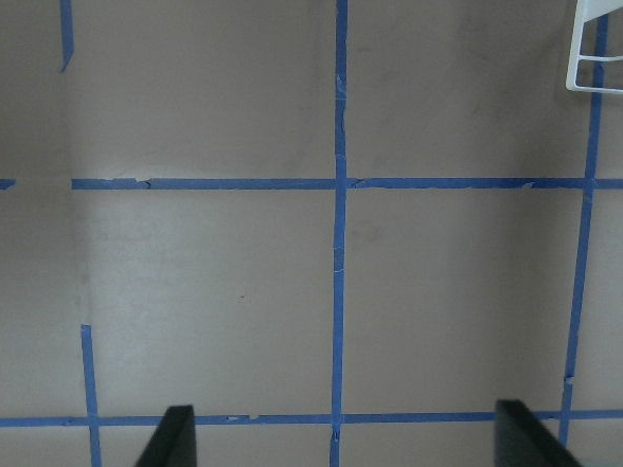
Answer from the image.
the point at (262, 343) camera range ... 48.8 cm.
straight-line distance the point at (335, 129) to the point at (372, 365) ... 23.6 cm.
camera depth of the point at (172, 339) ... 48.4 cm.
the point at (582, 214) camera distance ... 48.0 cm.
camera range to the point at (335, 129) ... 45.7 cm.
